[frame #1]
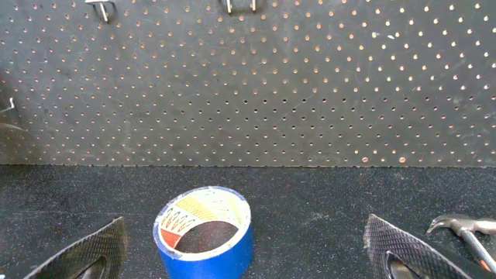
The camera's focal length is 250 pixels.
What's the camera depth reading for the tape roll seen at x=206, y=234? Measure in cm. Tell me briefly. About 28.7 cm.
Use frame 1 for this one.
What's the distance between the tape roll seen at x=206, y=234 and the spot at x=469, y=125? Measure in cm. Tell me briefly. approx 35.7 cm
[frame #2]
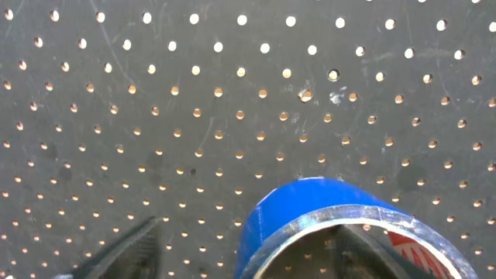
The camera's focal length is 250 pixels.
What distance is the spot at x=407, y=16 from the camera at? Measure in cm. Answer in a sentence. It's roughly 12.8 cm from the lens.
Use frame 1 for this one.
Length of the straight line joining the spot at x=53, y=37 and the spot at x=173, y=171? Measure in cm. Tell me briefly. Roughly 23.7 cm.
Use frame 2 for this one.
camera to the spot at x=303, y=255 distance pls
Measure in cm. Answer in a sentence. It's about 18.0 cm away.
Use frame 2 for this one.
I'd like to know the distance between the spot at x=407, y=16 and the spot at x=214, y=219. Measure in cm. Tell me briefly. Best guess: 16.5 cm.
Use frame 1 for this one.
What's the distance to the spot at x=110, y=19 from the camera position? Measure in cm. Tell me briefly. Around 30.9 cm.
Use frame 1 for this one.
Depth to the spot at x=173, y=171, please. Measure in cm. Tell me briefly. Roughly 38.8 cm from the viewpoint.
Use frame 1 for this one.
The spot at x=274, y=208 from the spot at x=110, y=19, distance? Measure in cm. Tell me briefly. Roughly 30.6 cm.
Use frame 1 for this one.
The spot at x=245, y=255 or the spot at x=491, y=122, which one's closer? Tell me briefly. The spot at x=245, y=255.
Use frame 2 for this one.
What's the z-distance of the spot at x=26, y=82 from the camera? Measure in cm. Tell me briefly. 15.3 cm or so.
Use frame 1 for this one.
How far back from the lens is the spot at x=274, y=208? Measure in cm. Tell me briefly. Maybe 31.3 cm.
